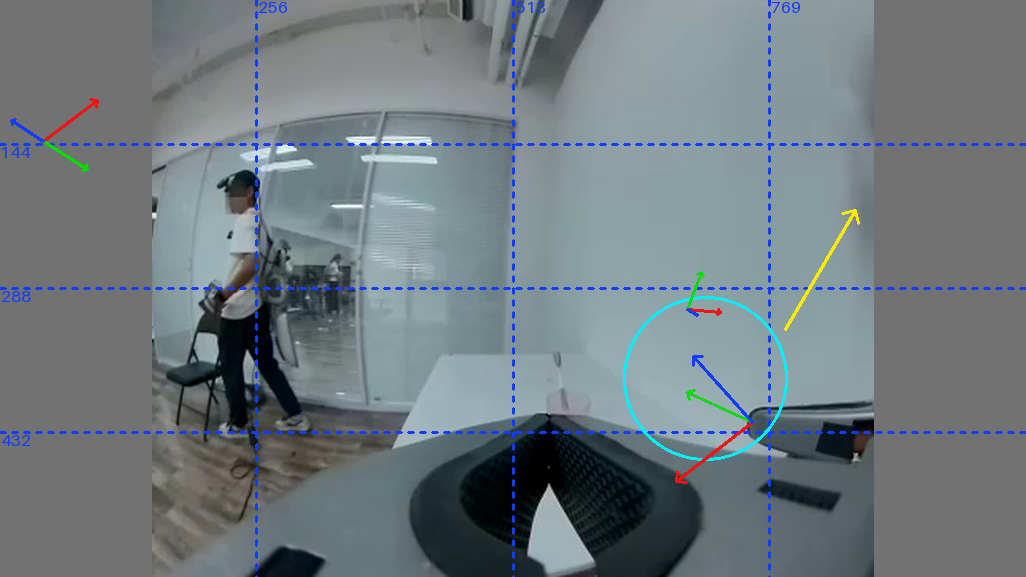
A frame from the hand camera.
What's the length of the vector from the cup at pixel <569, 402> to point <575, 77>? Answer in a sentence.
The Euclidean distance from the cup at pixel <569, 402> to point <575, 77> measures 1864 mm.
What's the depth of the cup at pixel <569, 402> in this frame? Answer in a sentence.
The estimated depth of the cup at pixel <569, 402> from the camera is 400 mm.
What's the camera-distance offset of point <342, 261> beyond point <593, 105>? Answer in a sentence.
The distance from the camera to point <342, 261> exceeds that to point <593, 105> by 660 mm.
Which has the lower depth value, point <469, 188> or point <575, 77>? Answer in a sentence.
Of the two, point <469, 188> and point <575, 77>, the one nearest the camera is point <575, 77>.
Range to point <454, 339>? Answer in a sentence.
Along the camera's viewing axis, point <454, 339> is 1796 mm out.
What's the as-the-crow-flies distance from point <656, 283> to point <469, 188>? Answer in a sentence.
The distance of point <656, 283> from point <469, 188> is about 1575 mm.
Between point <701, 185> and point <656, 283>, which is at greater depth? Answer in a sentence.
From the camera's viewpoint, the farther of point <701, 185> and point <656, 283> is point <656, 283>.
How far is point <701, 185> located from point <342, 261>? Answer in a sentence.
The distance from point <701, 185> to point <342, 261> is 2124 mm.
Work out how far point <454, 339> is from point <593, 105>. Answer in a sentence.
distance from point <454, 339> to point <593, 105> is roughly 1740 mm
